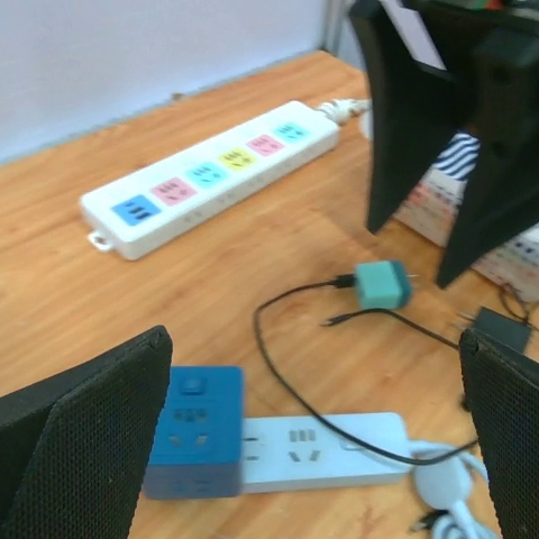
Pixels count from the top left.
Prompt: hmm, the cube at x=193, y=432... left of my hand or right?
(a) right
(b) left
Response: (b)

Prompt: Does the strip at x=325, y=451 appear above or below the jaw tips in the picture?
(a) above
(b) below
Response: (b)

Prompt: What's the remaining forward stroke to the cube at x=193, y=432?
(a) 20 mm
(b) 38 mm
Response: (a)

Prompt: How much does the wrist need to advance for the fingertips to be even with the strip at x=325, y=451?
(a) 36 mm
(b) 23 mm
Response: (a)

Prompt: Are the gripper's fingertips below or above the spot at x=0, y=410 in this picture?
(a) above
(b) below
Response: (a)

